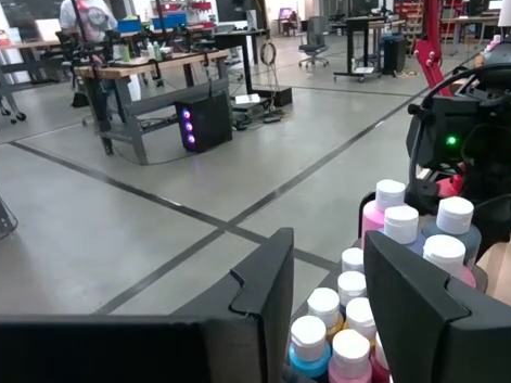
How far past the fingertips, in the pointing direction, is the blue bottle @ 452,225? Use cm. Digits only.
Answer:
17
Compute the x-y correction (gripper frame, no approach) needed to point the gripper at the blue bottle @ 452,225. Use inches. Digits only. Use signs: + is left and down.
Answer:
(-5, 3)
